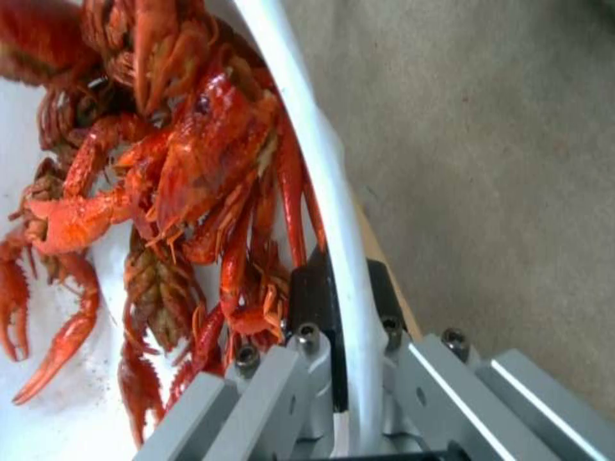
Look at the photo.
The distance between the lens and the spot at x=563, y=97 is 77.8 centimetres.
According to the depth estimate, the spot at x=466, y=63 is 88.8 centimetres from the camera.
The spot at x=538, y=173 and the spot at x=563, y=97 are 14.7 centimetres apart.
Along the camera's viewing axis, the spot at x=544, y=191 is 81.1 centimetres out.
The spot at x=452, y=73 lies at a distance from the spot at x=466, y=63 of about 4.0 centimetres.
